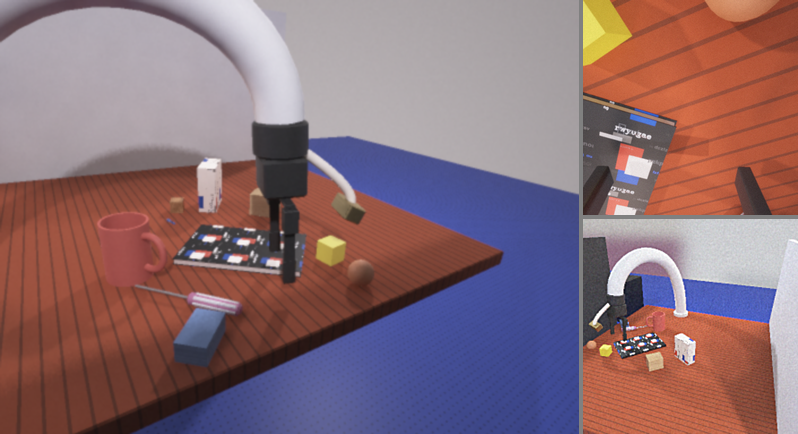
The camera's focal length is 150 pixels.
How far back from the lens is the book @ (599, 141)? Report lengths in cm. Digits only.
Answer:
11.0
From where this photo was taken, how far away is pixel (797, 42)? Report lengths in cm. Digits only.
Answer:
9.7
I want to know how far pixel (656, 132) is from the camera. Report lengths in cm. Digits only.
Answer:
10.8
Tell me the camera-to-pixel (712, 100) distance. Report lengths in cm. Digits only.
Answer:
11.0
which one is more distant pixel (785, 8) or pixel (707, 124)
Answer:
pixel (707, 124)
